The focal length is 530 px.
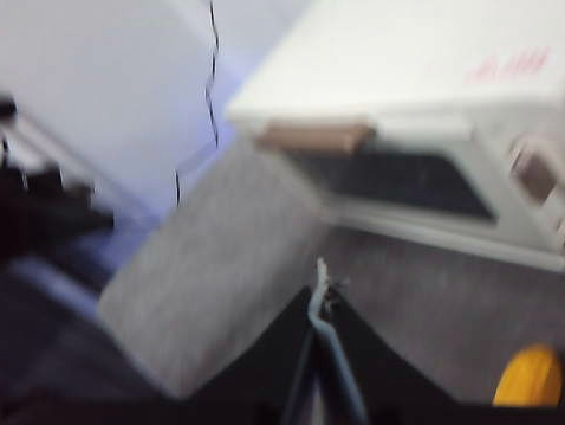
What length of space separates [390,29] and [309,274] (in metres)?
0.303

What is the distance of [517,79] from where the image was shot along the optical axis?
26.7 centimetres

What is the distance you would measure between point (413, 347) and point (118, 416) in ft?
1.404

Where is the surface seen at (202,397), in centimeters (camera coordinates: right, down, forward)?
(-1.1, 2.6, 7.8)

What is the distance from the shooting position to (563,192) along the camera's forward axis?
0.967ft

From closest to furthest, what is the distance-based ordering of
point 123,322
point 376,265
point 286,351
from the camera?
point 286,351 → point 376,265 → point 123,322

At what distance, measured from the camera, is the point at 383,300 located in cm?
51.1

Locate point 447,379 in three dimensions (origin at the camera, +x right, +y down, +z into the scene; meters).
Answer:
(0.129, 0.131, 0.416)

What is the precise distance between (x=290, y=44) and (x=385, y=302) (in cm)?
26.9

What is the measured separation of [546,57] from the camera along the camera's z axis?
264 mm

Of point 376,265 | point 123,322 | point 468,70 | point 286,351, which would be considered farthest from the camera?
point 123,322

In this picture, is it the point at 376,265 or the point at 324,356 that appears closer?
the point at 324,356

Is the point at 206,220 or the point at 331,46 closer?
the point at 331,46

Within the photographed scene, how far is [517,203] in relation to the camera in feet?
1.114

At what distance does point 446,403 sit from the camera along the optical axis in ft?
0.239

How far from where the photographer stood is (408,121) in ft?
1.102

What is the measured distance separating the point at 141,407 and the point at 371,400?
3.5cm

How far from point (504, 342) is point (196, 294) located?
440mm

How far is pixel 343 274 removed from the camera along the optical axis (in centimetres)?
57.4

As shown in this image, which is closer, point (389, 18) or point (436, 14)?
point (436, 14)

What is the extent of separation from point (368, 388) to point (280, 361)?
0.053ft

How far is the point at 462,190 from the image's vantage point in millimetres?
370

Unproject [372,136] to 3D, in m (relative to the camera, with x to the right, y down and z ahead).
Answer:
(0.065, -0.054, 0.375)
